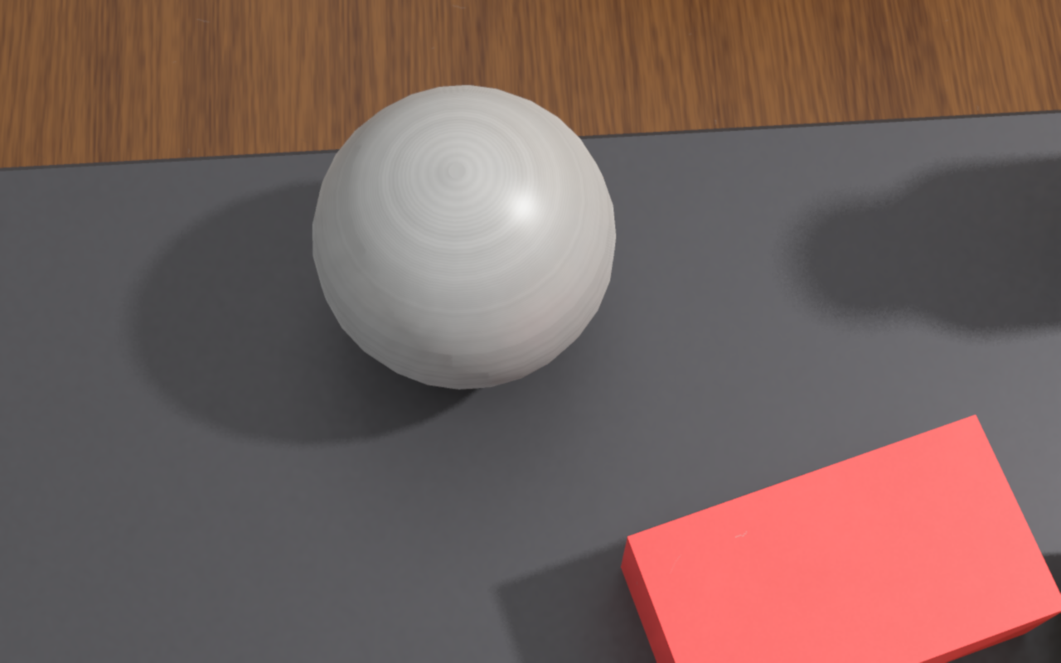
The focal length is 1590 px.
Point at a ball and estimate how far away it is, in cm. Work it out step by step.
Location: (463, 237)
Edges: (441, 386), (485, 88)
Span in the image = sqrt((485 - 441)**2 + (386 - 88)**2) = 301 px
Real span ~ 6.4 cm
Distance from the camera = focal length * real span / span in the image = 1590 * 6.4 / 301 = 33.8 cm
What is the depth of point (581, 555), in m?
0.36
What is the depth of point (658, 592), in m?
0.33
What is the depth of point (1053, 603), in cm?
32.6
